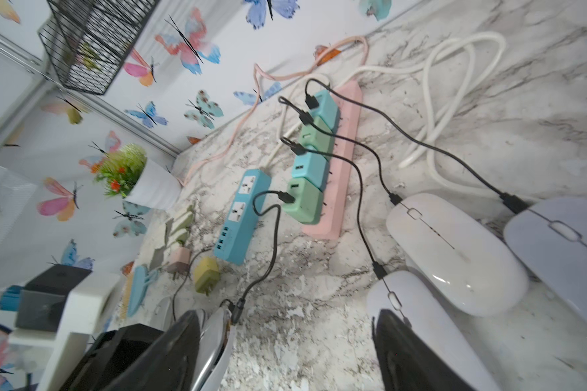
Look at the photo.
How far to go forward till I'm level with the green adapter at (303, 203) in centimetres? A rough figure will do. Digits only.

16

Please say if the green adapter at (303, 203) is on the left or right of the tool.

right

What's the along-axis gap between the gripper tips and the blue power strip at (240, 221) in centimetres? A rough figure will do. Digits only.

25

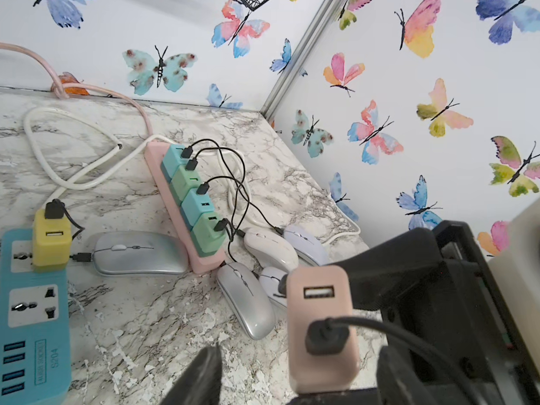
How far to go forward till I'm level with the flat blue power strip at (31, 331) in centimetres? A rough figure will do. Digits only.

11

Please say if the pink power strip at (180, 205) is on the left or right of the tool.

left

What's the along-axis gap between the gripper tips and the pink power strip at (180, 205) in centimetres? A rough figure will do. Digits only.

32

